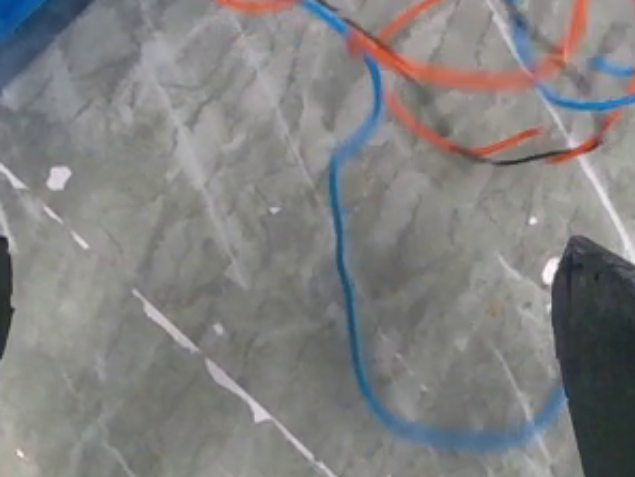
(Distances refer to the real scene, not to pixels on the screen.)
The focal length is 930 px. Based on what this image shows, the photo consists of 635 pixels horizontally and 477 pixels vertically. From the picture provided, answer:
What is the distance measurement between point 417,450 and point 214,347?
0.201 feet

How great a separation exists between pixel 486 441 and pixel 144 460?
9.2 cm

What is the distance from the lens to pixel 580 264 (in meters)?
0.135

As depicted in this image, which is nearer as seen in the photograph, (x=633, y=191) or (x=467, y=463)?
(x=467, y=463)

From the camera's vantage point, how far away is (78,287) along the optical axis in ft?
0.826

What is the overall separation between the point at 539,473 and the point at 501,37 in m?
0.128

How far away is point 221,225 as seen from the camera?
0.260m

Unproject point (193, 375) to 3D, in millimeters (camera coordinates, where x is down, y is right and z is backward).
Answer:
(36, -33, -251)

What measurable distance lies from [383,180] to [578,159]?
0.198 ft

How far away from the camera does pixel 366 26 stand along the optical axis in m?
0.276

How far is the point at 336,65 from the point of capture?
0.273 metres

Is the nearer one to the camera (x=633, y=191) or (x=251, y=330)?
(x=251, y=330)

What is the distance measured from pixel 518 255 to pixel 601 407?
5.73 inches

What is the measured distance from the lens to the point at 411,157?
0.270 m

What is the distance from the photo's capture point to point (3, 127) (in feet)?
0.842

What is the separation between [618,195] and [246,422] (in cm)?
12.8

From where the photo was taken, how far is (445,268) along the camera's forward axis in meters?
0.266

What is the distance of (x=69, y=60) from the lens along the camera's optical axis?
0.263 m

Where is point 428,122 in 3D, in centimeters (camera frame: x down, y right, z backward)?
(-3.5, 3.3, -27.3)

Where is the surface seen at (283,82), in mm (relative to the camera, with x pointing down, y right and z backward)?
(-46, -10, -269)
